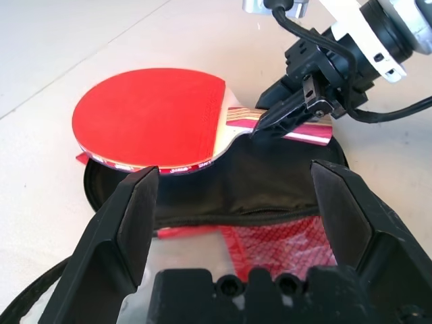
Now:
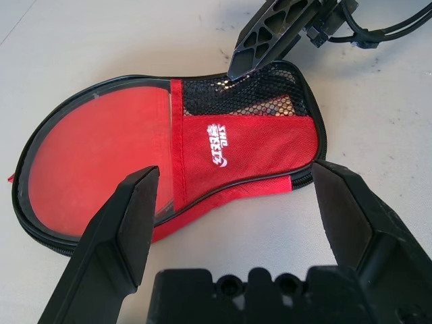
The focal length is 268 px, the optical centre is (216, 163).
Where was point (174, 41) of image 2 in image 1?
[234, 84]
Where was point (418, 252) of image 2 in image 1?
on the gripper
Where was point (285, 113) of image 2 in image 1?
hidden
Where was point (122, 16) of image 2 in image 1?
[193, 57]
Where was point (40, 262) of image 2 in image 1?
hidden
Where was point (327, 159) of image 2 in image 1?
hidden
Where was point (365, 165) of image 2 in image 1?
hidden
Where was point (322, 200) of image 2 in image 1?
on the gripper
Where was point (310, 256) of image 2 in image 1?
hidden
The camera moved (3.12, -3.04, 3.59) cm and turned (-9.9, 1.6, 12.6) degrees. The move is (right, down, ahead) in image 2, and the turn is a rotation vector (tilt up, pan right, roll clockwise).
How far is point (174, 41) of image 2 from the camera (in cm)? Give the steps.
Same point in image 1: (234, 84)
Lens distortion: small
With the camera's turn undone = (234, 84) rotated by (9.9, -1.6, -12.6) degrees = (203, 29)
Parallax in x = 203 − 174 = 29 px
Pixels from centre = 203 − 216 = -13 px
Depth = (focal length × move right − pixels from centre × move ahead) ÷ parallax = (268 × 3.12 − (-13) × 3.59) ÷ 29 = (836.16 − (-46.67)) ÷ 29 = 882.83 ÷ 29 = 30.4 cm
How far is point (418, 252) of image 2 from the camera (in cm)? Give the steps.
Same point in image 1: it moves with the camera, so can't triangulate
Estimated depth ≈ 6.7 cm
